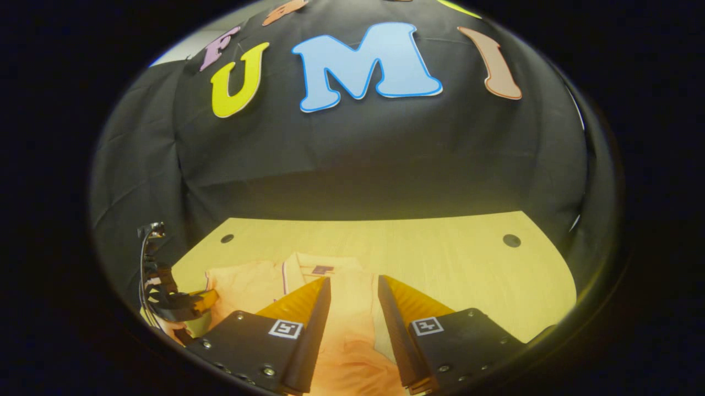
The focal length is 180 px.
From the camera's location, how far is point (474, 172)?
0.367 metres

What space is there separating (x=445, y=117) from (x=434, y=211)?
0.912 ft

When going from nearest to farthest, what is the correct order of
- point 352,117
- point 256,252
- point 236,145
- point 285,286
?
1. point 285,286
2. point 352,117
3. point 256,252
4. point 236,145

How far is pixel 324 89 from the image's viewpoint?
34.6 centimetres

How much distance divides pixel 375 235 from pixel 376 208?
0.280 feet

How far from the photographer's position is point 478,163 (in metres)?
0.352

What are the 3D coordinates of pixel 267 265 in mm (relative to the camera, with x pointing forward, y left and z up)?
(346, 195, -163)

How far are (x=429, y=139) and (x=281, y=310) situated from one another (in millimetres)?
421

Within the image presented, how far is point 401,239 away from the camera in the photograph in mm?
400

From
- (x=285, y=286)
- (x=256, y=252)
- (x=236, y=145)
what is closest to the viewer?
(x=285, y=286)

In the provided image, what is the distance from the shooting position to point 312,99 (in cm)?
36.3

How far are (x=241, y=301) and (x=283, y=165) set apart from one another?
0.405 meters

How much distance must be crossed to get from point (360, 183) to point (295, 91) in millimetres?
339

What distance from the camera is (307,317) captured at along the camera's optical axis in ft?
0.261

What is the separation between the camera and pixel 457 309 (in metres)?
0.203

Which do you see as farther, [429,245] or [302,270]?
[429,245]

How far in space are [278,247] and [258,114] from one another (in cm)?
43.6

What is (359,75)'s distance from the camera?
310 mm

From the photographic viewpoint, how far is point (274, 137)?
1.397 feet

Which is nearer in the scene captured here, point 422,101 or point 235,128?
point 422,101

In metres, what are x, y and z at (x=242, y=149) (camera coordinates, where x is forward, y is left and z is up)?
(0.459, 0.352, 0.191)

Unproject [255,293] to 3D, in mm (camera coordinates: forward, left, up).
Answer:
(267, 195, -204)
